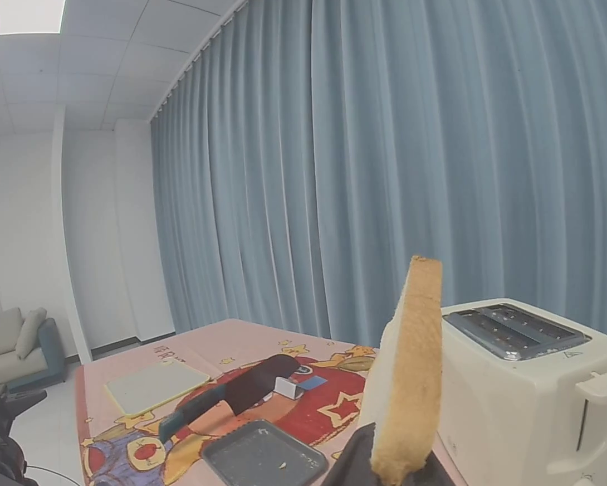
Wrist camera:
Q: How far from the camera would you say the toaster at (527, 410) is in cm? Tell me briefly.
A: About 12.8 cm from the camera.
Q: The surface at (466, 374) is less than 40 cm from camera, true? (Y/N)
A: Y
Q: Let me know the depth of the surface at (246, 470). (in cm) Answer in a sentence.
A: The camera is 29.6 cm from the surface at (246, 470).
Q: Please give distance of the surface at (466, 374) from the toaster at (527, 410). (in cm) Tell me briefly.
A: 8.1 cm
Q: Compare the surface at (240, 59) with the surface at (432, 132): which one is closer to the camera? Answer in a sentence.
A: The closer one is the surface at (432, 132).
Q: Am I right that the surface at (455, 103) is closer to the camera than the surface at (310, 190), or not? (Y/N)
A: Y
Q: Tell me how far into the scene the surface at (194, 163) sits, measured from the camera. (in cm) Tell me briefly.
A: Somewhere near 260.4 cm.
